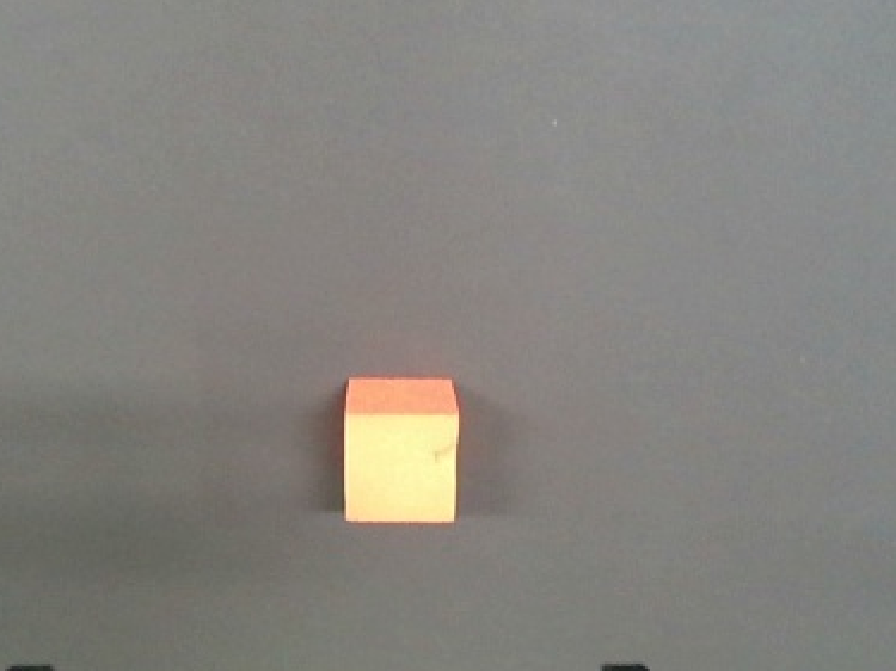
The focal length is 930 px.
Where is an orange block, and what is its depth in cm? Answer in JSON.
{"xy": [402, 450], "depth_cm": 49.7}
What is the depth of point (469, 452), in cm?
55.7
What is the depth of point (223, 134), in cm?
50.4
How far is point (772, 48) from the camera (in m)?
0.488
